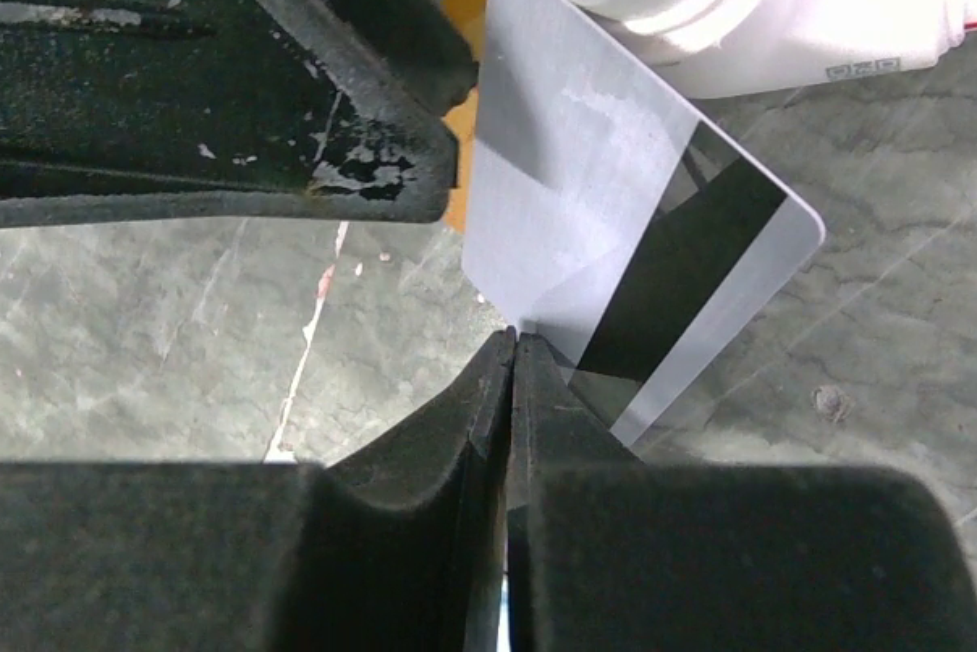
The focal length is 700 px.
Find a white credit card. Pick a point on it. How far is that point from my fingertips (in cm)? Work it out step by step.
Where the fingertips would meet: at (515, 348), depth ~ 14.9 cm
White credit card: at (638, 232), depth ~ 10.8 cm
Forward = object depth - fingertip depth = 10.8 - 14.9 = -4.1 cm
Right of the fingertips ~ 2.0 cm
Down from the fingertips ~ -2.3 cm
Total distance = sqrt(forward**2 + right**2 + down**2) = sqrt((-4.1)**2 + 2.0**2 + (-2.3)**2) = 5.1 cm
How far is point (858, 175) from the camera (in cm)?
12.1
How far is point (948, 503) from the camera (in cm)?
11.9
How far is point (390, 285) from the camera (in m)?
0.171
